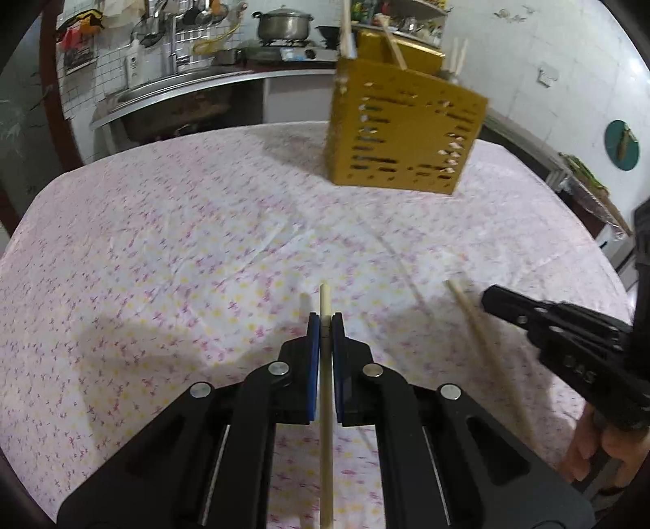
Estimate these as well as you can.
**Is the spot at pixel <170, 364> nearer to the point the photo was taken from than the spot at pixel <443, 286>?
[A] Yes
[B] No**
A

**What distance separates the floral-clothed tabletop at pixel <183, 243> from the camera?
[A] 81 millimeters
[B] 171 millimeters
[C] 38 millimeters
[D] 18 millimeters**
B

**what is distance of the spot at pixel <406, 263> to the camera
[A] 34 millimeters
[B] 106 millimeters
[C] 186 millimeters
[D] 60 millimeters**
C

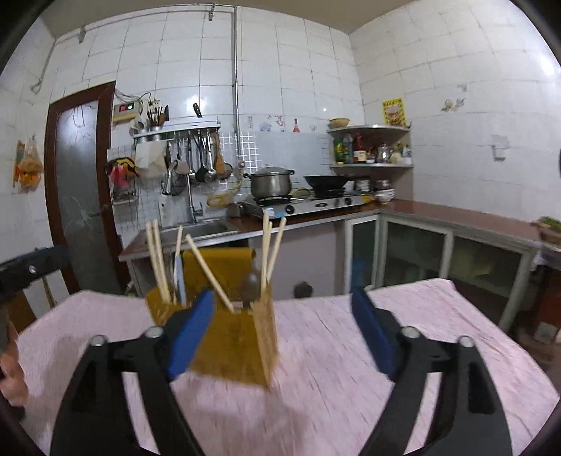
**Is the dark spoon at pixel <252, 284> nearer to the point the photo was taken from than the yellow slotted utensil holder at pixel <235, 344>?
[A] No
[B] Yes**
A

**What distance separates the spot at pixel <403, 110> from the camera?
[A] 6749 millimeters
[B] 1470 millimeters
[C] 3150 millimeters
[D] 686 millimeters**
B

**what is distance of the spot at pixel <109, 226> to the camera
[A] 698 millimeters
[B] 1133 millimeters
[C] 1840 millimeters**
B

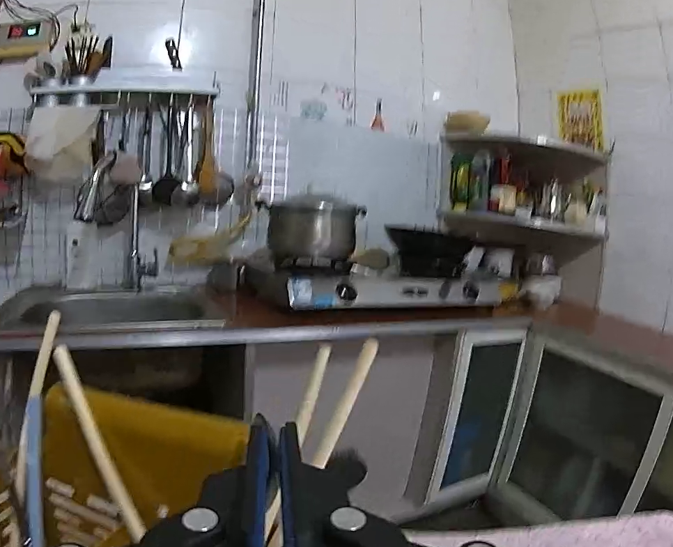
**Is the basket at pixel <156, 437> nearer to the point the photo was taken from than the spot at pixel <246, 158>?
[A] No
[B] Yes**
B

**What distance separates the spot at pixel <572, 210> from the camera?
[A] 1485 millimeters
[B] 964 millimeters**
A

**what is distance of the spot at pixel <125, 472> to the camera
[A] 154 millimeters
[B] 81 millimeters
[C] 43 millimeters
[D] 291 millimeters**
A

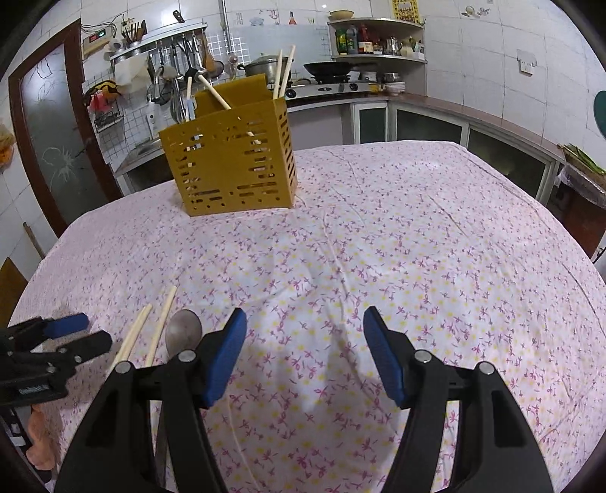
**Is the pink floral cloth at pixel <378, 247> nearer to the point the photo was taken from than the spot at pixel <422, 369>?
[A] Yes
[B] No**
B

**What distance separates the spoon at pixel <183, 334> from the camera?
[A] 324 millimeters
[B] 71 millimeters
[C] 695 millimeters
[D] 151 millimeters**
D

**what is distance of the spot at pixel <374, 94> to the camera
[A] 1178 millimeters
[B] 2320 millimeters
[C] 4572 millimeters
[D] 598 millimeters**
A

